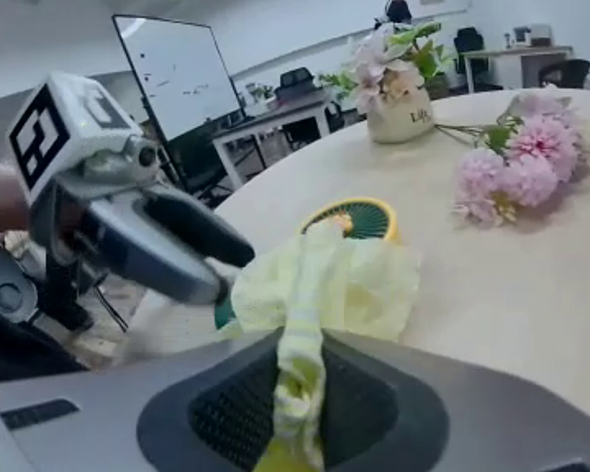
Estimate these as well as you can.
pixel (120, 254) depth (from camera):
0.128 m
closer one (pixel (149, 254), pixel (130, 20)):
pixel (149, 254)
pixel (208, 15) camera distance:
3.534 m
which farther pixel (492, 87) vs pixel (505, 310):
pixel (492, 87)
